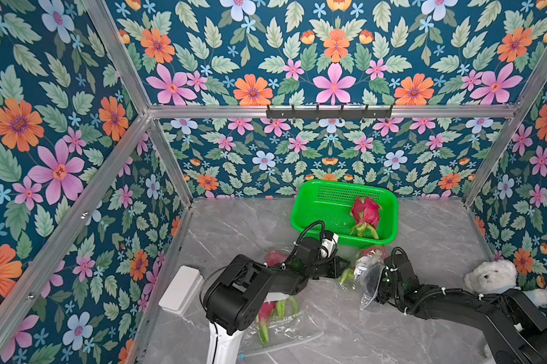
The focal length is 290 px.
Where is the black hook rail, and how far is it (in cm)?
(340, 114), 93.2 cm
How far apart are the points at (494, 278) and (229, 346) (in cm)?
76.5
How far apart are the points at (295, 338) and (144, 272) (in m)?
0.562
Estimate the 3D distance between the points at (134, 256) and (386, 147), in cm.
92.5
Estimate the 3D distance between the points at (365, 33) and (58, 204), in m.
0.857
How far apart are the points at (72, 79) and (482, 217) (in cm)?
136.2
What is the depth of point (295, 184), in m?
1.192
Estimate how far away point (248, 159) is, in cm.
111.1
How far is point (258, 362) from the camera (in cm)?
82.8
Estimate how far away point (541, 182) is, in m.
0.878
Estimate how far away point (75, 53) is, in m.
0.693
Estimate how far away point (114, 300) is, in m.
0.841
